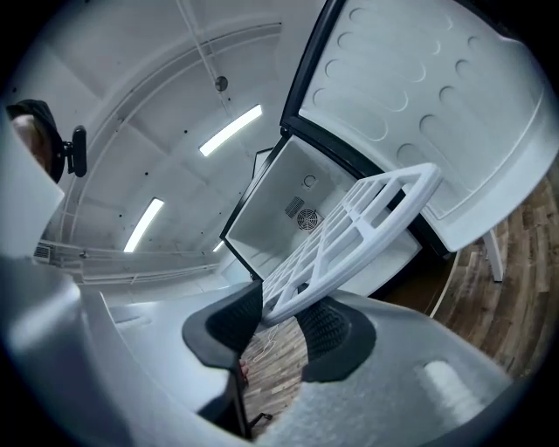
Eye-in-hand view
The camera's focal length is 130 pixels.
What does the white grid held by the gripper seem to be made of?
It seems to be made of plastic or coated wire.
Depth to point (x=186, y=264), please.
11.6 feet
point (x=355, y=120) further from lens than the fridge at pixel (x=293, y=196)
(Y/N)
N
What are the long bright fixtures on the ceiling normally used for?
They are used to light up the room.
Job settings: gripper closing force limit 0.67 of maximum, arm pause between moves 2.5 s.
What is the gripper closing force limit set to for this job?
0.67 of maximum
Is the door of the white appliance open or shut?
The door is wide open.
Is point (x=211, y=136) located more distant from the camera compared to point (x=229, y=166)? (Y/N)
N
